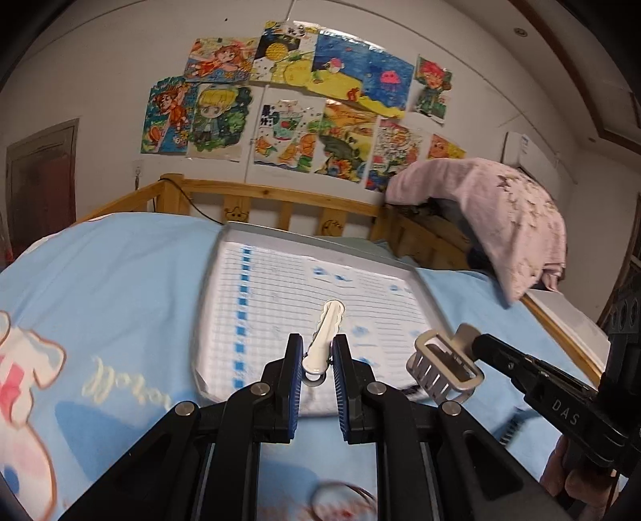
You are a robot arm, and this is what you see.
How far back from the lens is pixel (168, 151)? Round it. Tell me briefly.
Pixel (168, 151) lies at roughly 0.86 m from the camera.

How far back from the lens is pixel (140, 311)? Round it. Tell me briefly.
Pixel (140, 311) lies at roughly 0.20 m from the camera.

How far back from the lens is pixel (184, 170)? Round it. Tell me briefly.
Pixel (184, 170) lies at roughly 0.93 m from the camera.

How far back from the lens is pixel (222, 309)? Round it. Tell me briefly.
Pixel (222, 309) lies at roughly 0.26 m from the camera.

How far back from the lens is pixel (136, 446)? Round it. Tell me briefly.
Pixel (136, 446) lies at roughly 0.04 m from the camera.

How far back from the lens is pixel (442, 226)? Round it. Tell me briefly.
Pixel (442, 226) lies at roughly 0.88 m from the camera.

